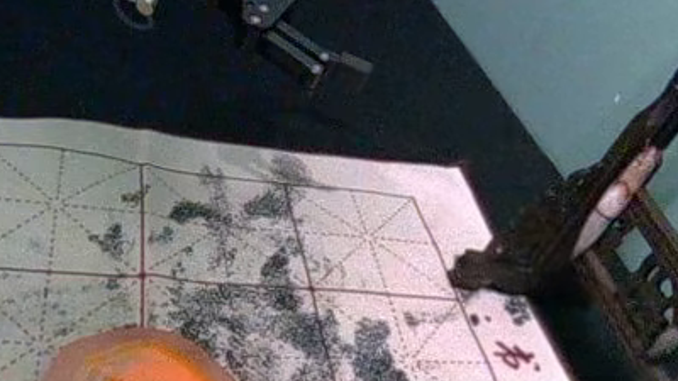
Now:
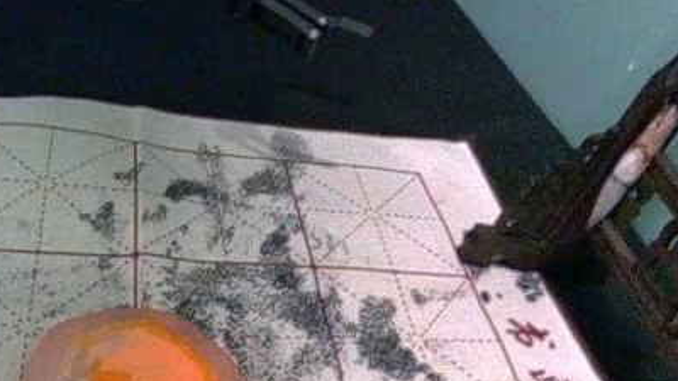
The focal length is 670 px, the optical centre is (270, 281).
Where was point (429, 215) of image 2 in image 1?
[422, 240]
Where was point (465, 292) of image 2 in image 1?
[455, 315]
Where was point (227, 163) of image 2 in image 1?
[230, 186]
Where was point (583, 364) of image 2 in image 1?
out of view
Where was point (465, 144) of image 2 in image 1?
[458, 170]
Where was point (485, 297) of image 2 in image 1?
[474, 320]
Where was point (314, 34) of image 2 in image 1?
[317, 69]
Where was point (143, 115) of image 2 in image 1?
[149, 138]
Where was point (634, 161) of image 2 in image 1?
[617, 196]
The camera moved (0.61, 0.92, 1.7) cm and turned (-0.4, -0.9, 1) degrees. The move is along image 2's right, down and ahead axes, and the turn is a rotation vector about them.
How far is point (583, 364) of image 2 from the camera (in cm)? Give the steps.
Match in image 1: out of view, so can't triangulate
Depth: about 36.9 cm
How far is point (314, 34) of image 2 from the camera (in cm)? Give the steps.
Match in image 1: (317, 69)
Lens distortion: small
Corrected for the turn = (317, 69) rotated by (0.4, 0.9, -1) degrees = (324, 63)
Parallax in y = 63 - 34 = 29 px
Pixels from centre = 63 - 281 = -218 px
Depth = (focal length * move down - pixels from centre * move ahead) / parallax = (670 * 0.92 - (-218) * 1.7) / 29 = (616.4 - (-370.6)) / 29 = 987 / 29 = 34.0 cm
